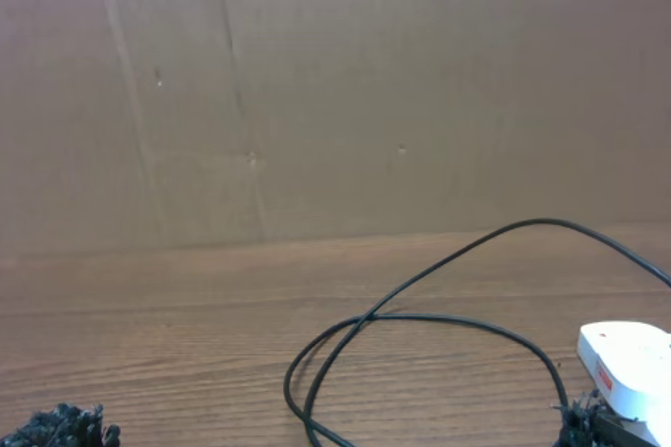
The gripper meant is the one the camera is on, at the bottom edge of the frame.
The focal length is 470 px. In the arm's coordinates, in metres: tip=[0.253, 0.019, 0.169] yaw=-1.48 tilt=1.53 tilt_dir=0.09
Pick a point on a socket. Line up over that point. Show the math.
Socket: at (642, 369)
Going straight down, the gripper lands: below the picture
Offset right in the picture ~ 0.173 m
Offset up in the picture ~ 0.152 m
Picture right, in the arm's axes = (cos(yaw), sin(yaw)) = (cos(-1.48), sin(-1.48)) = (0.091, -0.996)
Picture up, in the arm's axes = (-sin(yaw), cos(yaw)) = (0.996, 0.091)
Move = offset right * picture right + offset up * picture up = 0.173 * (0.091, -0.996) + 0.152 * (0.996, 0.091) = (0.167, -0.158) m
Target = tip + move = (0.253, 0.019) + (0.167, -0.158) = (0.420, -0.139) m
Length of the move = sqrt(0.167**2 + (-0.158)**2) = 0.230 m
Lined up to begin with (within 0.02 m)? 0.230 >= 0.02, so no
